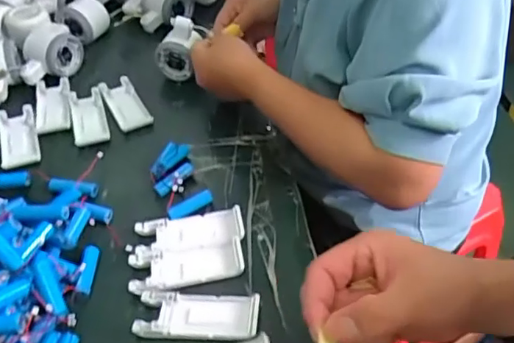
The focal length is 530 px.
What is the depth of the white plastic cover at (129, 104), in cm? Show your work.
Opposite edges: (101, 83), (130, 132)
Actual size ~ 7.3 cm
Size in pixels = sqrt((130 - 101)**2 + (132 - 83)**2) = 57 px
Distance = focal length * actual size / size in pixels = 530 * 7.3 / 57 = 67.9 cm
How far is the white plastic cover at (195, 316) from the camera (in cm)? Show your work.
Opposite edges: (133, 321), (257, 324)
Actual size ~ 10.8 cm
Size in pixels = sqrt((257 - 133)**2 + (324 - 321)**2) = 124 px
Distance = focal length * actual size / size in pixels = 530 * 10.8 / 124 = 46.2 cm
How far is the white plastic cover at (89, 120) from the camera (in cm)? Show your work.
Opposite edges: (73, 91), (84, 147)
Actual size ~ 7.1 cm
Size in pixels = sqrt((84 - 73)**2 + (147 - 91)**2) = 57 px
Distance = focal length * actual size / size in pixels = 530 * 7.1 / 57 = 66.0 cm
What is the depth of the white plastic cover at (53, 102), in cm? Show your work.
Opposite edges: (59, 78), (61, 131)
Actual size ~ 6.7 cm
Size in pixels = sqrt((61 - 59)**2 + (131 - 78)**2) = 53 px
Distance = focal length * actual size / size in pixels = 530 * 6.7 / 53 = 67.0 cm
